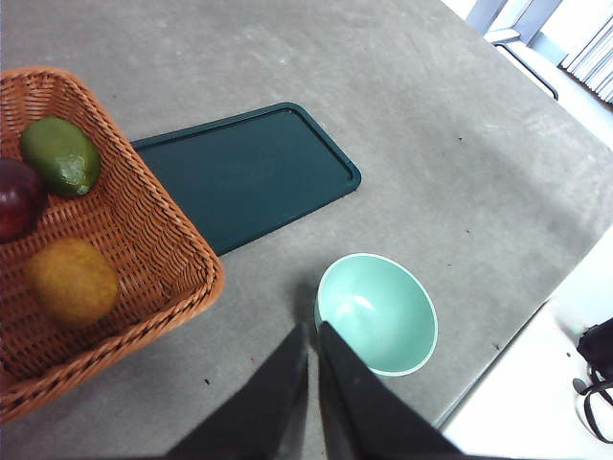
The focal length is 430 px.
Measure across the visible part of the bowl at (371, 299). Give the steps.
Actual size ≈ 11.9 cm
Edge pixels: (326, 269), (431, 353)
Size in the image = √((431 - 326)² + (353 - 269)²) = 134 px
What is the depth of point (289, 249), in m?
0.471
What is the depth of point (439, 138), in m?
0.691
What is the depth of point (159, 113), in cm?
51.8
